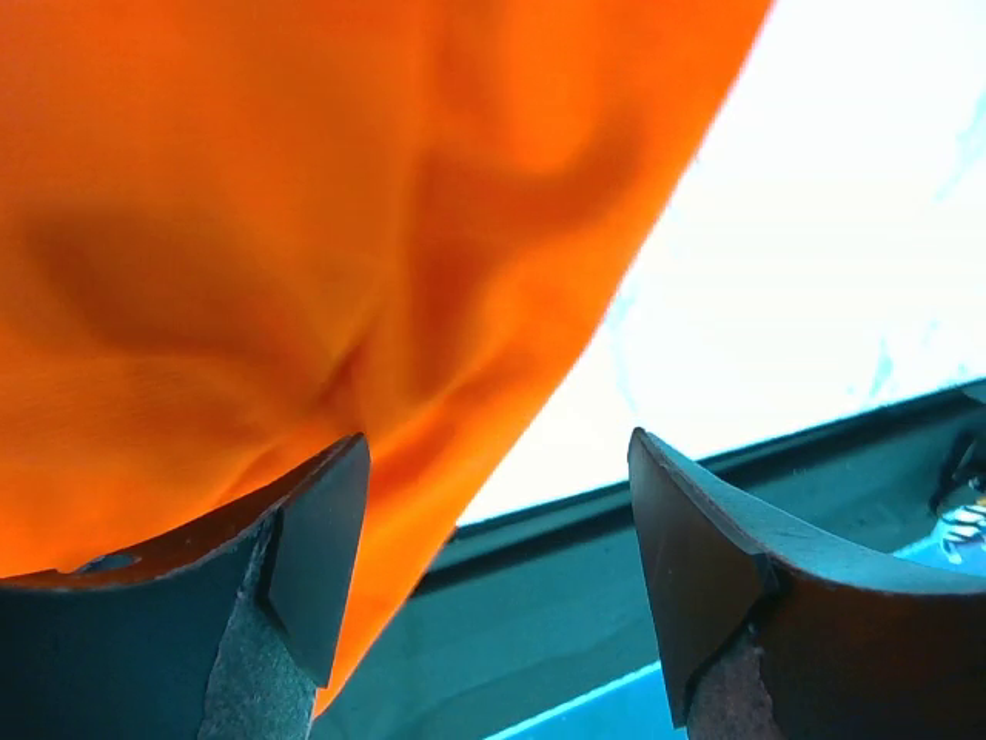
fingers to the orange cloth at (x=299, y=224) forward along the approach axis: 0.035 m
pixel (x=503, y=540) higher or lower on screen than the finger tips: lower
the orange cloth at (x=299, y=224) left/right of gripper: left
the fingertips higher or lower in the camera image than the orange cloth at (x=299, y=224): lower
